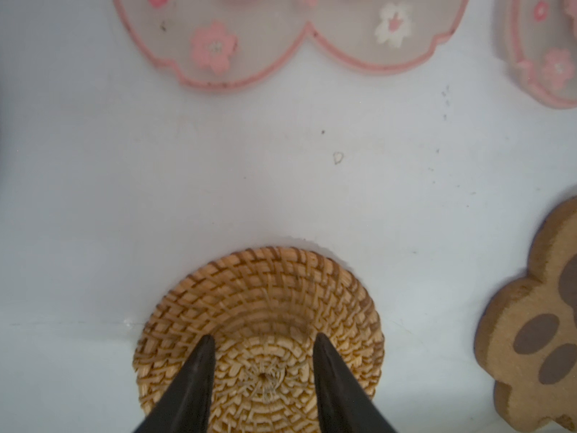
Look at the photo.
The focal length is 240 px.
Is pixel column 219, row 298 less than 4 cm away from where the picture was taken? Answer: nope
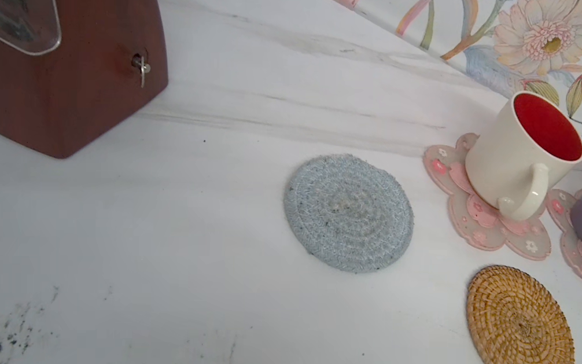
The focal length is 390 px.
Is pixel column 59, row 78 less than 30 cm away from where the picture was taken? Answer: yep
